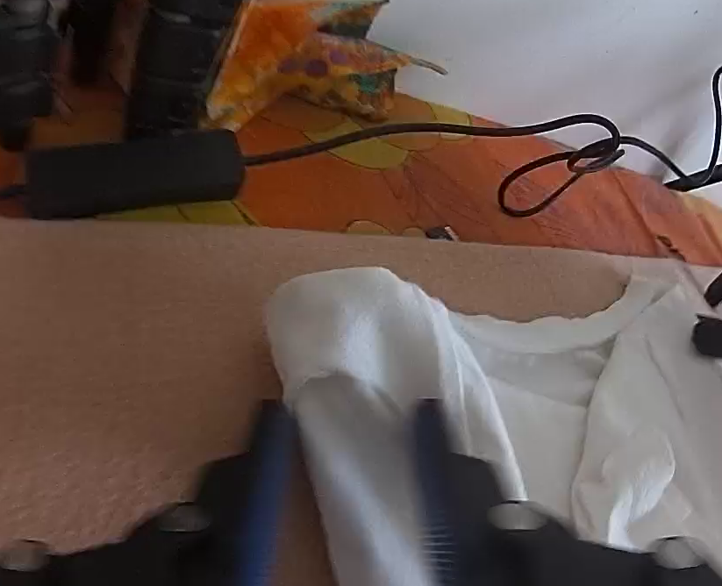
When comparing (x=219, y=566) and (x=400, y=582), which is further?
(x=400, y=582)

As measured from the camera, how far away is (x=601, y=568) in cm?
6.8

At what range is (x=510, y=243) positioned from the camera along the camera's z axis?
0.750 feet

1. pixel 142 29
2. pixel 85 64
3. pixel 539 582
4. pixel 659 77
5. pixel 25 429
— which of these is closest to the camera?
pixel 539 582

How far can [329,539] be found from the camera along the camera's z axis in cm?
11.6

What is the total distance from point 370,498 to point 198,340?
0.06 metres

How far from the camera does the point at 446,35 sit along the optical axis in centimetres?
22.8

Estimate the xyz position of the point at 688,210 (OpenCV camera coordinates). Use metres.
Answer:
(0.269, -0.065, 0.381)

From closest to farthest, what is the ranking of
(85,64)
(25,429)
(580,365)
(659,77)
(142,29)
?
(25,429) < (142,29) < (85,64) < (580,365) < (659,77)

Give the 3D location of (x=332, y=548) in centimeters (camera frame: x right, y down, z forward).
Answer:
(-0.6, 5.9, 11.5)

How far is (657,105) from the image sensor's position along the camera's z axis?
30.4cm

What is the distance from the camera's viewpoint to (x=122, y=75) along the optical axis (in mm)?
168

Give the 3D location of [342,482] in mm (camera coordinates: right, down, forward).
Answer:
(-4, 44, 120)

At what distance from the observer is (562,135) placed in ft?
1.02

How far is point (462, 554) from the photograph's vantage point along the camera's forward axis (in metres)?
0.07

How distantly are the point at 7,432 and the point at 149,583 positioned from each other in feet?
0.22

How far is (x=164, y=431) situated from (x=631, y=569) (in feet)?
0.34

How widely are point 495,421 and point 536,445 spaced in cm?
3.4

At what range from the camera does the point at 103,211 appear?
14.8 centimetres

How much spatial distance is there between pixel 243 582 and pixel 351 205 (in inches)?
5.73

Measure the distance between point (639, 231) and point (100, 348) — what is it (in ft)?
0.99

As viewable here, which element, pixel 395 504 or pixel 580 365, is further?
pixel 580 365

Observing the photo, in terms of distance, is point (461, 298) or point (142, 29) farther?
point (461, 298)
